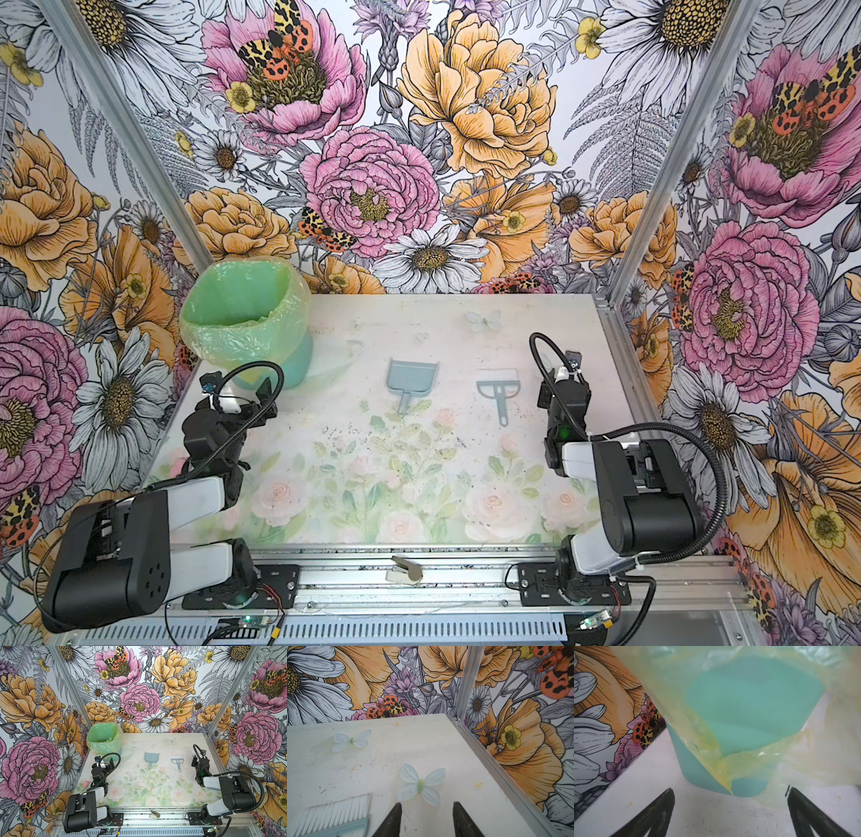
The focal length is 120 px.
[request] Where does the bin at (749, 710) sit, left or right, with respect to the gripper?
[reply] Right
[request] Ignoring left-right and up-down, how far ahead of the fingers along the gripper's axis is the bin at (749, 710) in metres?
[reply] Around 0.039 m
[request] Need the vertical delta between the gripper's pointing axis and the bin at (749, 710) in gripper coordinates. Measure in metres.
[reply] Up by 0.055 m
